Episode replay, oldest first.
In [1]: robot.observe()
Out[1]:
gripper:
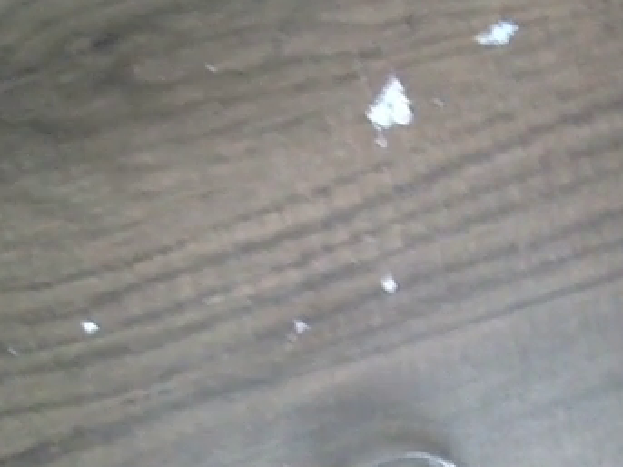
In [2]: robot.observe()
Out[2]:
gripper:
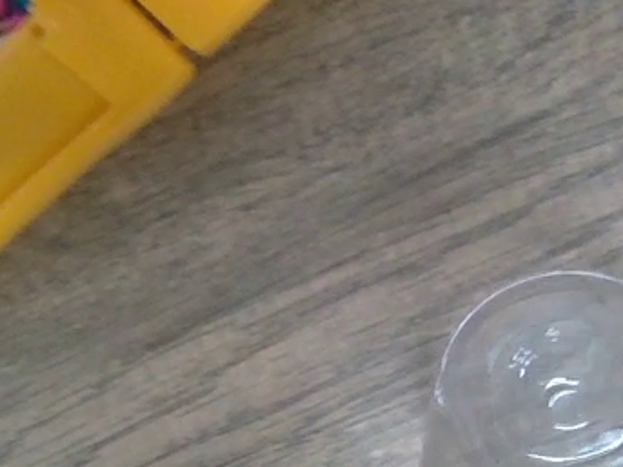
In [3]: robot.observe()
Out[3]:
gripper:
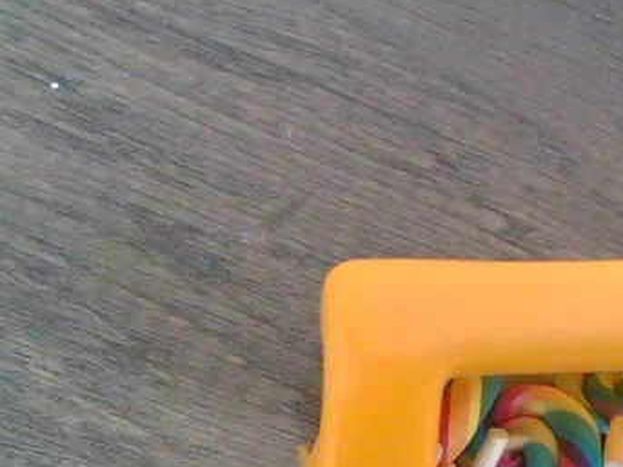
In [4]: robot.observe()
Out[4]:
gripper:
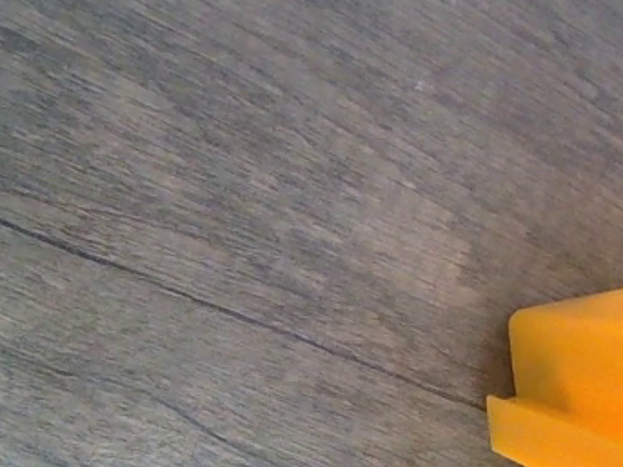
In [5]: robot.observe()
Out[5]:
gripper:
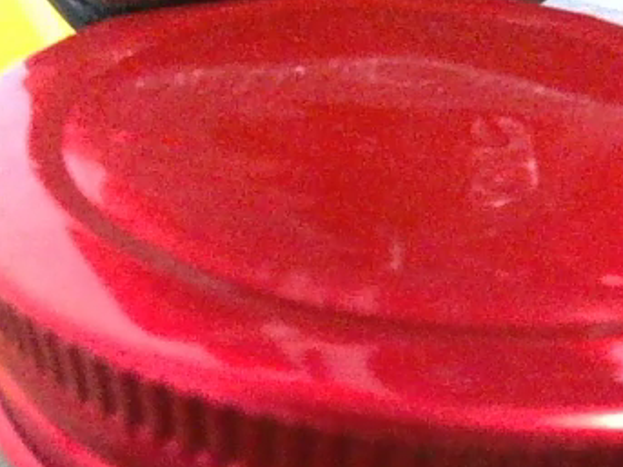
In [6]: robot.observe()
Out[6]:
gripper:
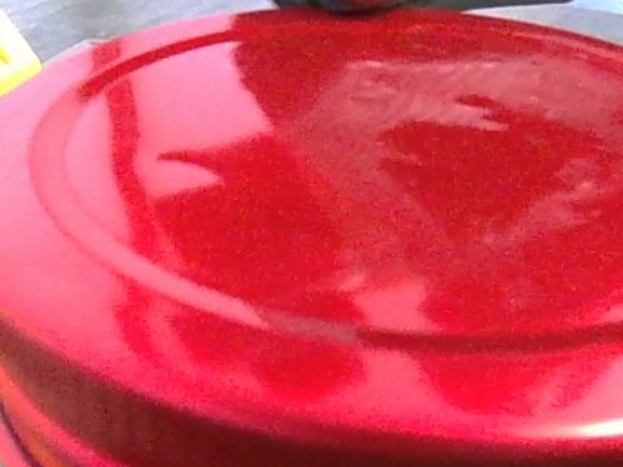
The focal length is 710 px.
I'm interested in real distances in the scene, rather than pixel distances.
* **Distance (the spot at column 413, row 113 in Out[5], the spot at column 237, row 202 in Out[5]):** 20mm
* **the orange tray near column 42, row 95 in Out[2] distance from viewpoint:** 134mm
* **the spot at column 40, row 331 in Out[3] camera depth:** 134mm
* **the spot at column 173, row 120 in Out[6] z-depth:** 65mm
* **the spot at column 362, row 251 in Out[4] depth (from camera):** 167mm
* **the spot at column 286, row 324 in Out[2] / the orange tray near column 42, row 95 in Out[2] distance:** 77mm
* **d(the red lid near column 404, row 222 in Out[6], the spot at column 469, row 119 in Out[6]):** 18mm
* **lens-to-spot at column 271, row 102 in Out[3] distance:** 142mm
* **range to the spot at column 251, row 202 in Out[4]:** 159mm
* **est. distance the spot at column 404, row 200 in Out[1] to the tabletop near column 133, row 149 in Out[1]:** 90mm
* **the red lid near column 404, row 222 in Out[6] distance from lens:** 54mm
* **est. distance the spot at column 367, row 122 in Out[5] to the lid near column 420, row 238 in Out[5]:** 16mm
